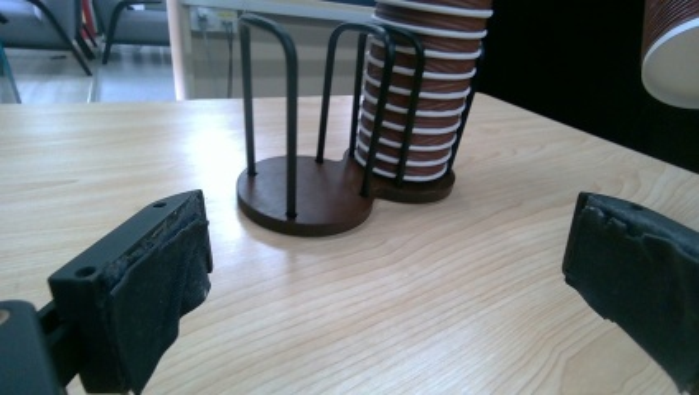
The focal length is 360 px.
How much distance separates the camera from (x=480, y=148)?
44.5 cm

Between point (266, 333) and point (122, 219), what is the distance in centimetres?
13.6

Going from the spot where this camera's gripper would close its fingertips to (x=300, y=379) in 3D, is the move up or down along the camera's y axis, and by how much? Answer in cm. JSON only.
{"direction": "down", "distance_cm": 7.8}

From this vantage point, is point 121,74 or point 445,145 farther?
point 121,74

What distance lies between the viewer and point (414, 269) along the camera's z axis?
23.2 centimetres

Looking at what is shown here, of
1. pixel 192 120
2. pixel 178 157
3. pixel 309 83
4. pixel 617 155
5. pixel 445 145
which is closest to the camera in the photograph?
pixel 445 145

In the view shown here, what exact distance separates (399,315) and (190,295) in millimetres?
139

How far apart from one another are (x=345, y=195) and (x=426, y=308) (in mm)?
110

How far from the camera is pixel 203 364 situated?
0.158 m

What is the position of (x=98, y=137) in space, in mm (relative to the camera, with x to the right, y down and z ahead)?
(-237, -57, 335)

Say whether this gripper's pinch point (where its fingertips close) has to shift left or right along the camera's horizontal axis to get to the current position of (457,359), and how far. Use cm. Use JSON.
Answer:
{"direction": "right", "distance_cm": 4.4}

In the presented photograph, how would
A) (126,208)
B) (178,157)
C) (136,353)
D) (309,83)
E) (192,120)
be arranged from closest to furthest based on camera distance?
(136,353) < (126,208) < (178,157) < (192,120) < (309,83)

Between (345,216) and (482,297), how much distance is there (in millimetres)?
103

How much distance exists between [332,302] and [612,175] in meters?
0.409

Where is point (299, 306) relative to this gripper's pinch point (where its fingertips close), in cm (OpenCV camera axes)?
(-3.7, 5.7, 8.1)

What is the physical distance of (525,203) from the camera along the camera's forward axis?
13.06 inches

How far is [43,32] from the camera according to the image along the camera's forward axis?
2359 mm

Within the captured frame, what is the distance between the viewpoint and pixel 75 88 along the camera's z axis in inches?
90.16

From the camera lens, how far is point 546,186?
14.57 inches

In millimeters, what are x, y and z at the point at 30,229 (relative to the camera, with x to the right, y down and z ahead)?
(-195, 19, 217)

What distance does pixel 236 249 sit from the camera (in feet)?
0.740

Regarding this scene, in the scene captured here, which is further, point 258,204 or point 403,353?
point 258,204

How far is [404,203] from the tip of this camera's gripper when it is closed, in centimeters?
19.4

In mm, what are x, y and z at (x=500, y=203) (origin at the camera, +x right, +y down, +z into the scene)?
(137, 5, 325)

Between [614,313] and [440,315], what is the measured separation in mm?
130

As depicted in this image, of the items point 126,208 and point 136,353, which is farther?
point 126,208

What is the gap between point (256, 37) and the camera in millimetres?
1435
